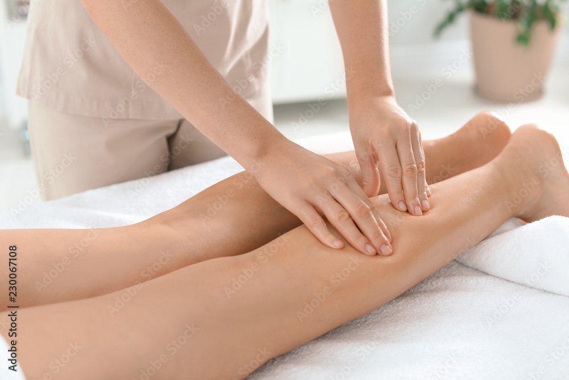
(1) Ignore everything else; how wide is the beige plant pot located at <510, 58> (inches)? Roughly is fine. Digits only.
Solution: 12
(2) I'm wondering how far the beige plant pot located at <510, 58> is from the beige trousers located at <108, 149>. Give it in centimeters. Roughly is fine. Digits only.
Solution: 157
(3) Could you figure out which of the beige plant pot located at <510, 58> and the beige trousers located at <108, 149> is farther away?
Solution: beige plant pot
